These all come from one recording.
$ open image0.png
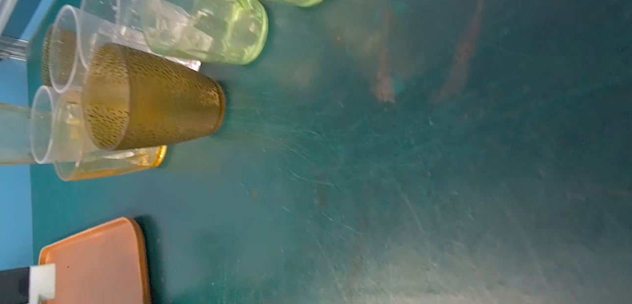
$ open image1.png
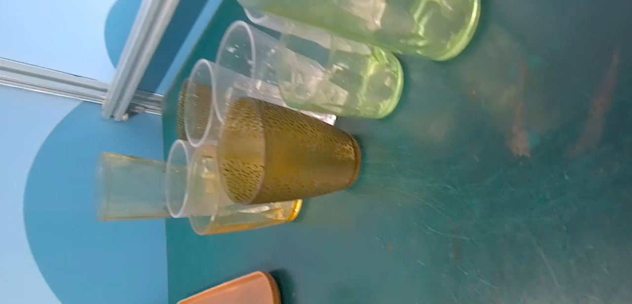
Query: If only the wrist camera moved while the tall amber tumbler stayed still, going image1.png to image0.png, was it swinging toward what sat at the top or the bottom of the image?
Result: The bottom.
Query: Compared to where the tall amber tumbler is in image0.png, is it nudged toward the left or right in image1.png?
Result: Right.
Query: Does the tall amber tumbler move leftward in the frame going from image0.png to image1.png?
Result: No.
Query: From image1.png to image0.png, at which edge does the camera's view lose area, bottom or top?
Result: Top.
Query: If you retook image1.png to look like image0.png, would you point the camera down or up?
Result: Down.
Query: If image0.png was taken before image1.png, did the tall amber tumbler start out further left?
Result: Yes.
